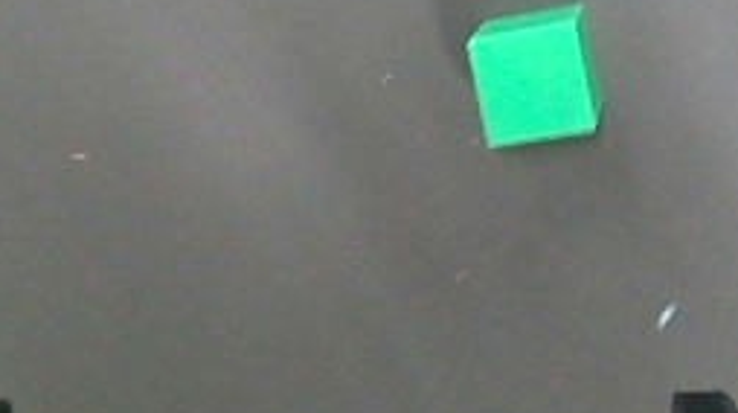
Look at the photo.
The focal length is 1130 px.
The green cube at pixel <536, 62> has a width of 1.5 inches.
